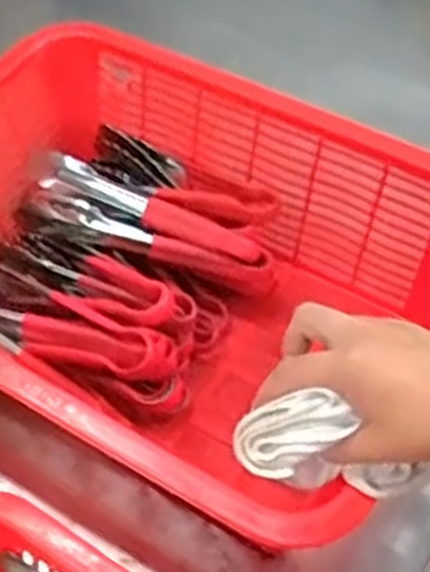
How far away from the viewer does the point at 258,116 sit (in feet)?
2.462

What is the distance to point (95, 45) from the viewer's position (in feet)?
2.585

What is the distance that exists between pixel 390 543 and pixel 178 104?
0.433m

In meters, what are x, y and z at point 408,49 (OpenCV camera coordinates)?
(0.250, -0.305, 1.079)

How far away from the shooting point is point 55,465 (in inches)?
28.16

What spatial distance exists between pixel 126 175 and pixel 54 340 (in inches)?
9.24

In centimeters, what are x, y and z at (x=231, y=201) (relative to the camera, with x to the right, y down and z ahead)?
(1.5, -7.8, 75.8)

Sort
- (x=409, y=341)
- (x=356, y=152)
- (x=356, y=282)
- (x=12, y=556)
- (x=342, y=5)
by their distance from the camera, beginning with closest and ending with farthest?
(x=409, y=341), (x=12, y=556), (x=356, y=152), (x=356, y=282), (x=342, y=5)

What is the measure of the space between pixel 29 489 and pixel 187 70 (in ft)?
1.312

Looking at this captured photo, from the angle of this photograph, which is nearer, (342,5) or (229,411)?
(229,411)

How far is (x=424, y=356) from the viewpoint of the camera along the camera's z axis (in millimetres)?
490

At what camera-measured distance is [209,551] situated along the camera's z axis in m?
0.673

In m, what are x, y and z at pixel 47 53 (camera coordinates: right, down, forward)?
(-0.159, -0.221, 0.781)

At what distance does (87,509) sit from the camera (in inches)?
27.41

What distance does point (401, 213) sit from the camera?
736 millimetres

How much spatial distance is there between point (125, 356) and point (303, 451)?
0.701 ft

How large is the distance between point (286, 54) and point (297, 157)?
0.411 meters

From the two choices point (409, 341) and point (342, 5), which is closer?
point (409, 341)

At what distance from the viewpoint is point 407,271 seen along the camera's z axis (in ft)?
2.535

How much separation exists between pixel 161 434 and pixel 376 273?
0.827 feet

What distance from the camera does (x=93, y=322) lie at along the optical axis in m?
0.679

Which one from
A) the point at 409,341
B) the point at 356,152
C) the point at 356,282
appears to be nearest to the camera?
the point at 409,341

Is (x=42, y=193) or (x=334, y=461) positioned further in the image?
(x=42, y=193)
